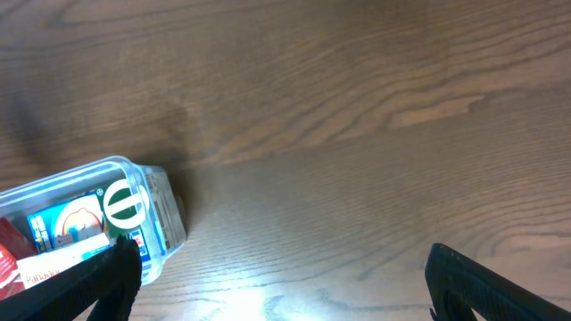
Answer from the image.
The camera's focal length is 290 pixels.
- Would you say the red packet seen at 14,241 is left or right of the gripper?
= left
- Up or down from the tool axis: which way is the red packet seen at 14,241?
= down
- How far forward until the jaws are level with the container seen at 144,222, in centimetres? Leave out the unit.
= 17.0
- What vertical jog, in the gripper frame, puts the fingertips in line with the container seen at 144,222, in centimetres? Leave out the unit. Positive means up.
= -11.1
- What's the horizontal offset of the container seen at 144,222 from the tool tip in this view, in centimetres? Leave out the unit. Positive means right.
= -14.4
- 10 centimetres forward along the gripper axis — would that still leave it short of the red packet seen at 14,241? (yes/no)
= yes
